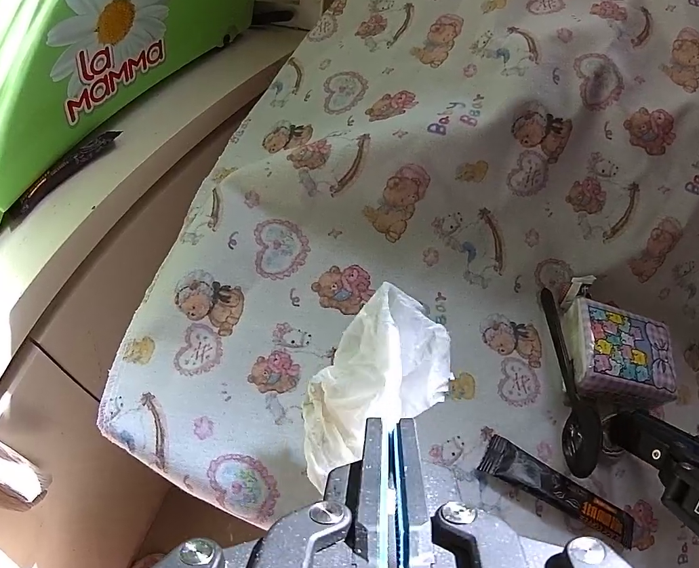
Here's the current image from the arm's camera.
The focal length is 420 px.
> Taking the spot at pixel column 550, row 295 as the reference, how far behind it is the spot at pixel column 308, row 113 in depth?
1.5 inches.
> Estimate the camera's range to the spot at pixel column 367, row 22.
10.5 inches.
> What's the z-distance of the spot at pixel column 365, row 325 from the camera?
5.8 inches.
> I'd like the distance from the camera to the spot at pixel column 48, row 318.
8.6 inches.
> What is the depth value of the spot at pixel column 411, row 162?
8.5 inches.
> Let me know whether the spot at pixel column 339, row 186 is farther from the camera than 4 inches.
Yep.
